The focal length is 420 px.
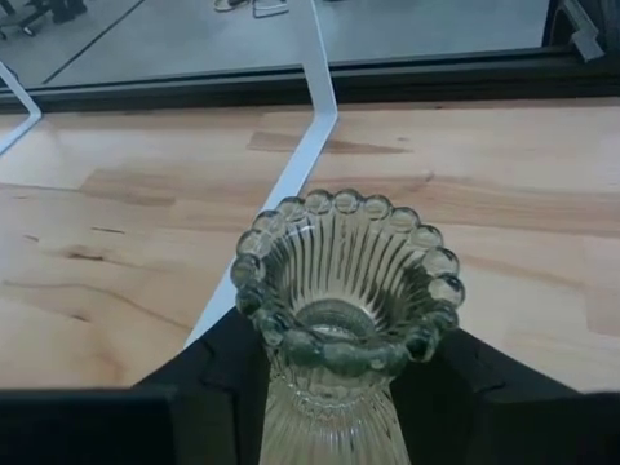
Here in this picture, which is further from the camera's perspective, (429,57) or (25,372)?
(429,57)

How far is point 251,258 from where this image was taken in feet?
0.265

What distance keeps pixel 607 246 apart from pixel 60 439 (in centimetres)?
19.9

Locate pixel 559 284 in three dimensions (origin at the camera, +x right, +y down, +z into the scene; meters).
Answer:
(0.097, 0.020, 0.169)

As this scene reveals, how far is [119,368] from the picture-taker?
186 millimetres

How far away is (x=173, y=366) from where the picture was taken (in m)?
0.064

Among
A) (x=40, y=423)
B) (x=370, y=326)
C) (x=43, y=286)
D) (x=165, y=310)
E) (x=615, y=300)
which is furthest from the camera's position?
(x=43, y=286)

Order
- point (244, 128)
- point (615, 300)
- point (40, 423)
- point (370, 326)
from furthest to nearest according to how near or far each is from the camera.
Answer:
1. point (244, 128)
2. point (615, 300)
3. point (370, 326)
4. point (40, 423)

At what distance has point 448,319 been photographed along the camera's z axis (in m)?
0.072

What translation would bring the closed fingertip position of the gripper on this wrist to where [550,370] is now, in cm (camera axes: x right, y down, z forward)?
(7.9, 2.9, 4.0)

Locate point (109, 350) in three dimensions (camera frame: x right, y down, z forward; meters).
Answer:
(-0.095, 0.056, 0.194)

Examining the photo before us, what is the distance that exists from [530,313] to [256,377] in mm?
130

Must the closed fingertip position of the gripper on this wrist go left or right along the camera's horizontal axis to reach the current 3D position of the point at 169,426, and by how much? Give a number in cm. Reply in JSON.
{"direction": "left", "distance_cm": 1.6}

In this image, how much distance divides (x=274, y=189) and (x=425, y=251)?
0.545 feet

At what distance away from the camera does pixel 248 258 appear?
0.081 m

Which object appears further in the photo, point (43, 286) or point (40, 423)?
point (43, 286)

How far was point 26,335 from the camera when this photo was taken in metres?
0.212

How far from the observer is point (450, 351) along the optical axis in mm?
71

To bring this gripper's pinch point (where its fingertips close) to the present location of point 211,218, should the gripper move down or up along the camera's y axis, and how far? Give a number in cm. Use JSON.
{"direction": "up", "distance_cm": 2.6}

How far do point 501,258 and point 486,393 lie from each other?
0.135m

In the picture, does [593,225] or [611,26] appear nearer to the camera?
[593,225]

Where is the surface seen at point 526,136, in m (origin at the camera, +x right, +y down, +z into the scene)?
(0.111, -0.050, 0.223)

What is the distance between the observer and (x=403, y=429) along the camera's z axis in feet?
0.278

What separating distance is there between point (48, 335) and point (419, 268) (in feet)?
0.677

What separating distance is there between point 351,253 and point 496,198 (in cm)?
13.8

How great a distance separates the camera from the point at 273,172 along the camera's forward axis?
251 millimetres

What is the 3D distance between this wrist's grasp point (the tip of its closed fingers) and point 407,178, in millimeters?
130
